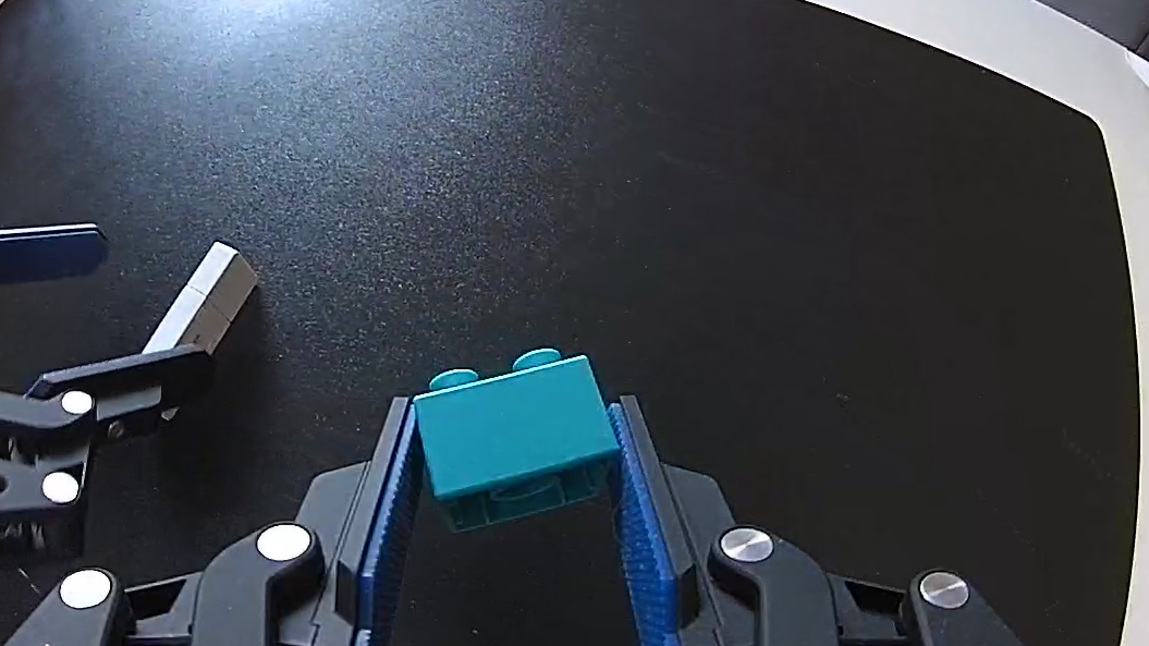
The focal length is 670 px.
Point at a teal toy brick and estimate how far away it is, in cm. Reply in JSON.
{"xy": [512, 445], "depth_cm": 10.6}
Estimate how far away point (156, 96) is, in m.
0.265
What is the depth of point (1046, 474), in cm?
16.2
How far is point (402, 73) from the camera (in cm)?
25.9
